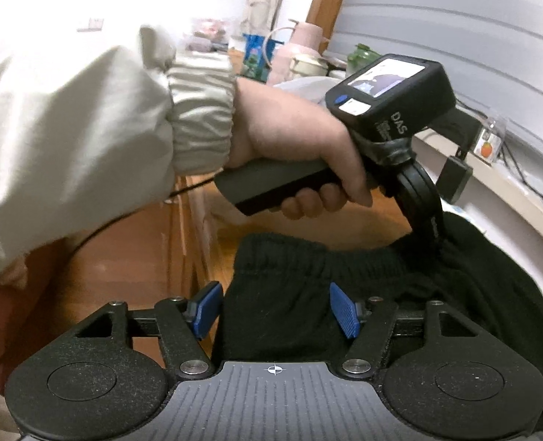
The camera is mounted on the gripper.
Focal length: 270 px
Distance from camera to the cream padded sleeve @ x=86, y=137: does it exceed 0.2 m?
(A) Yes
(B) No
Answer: B
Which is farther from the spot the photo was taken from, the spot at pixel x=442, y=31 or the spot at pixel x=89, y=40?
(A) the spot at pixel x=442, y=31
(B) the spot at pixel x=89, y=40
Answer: B
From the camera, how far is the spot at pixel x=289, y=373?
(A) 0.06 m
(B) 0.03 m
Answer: A
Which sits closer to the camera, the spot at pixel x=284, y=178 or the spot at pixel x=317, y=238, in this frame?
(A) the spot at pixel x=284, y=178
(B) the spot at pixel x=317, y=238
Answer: A
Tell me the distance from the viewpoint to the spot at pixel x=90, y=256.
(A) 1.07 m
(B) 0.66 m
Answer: A
